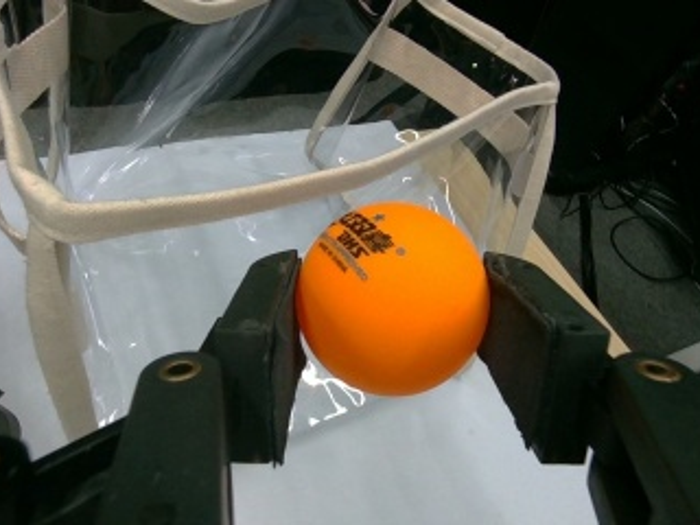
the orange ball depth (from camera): 69mm
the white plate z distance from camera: not in view
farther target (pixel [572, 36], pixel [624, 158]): pixel [624, 158]
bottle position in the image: no bottle visible
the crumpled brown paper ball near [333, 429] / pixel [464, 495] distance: not in the image
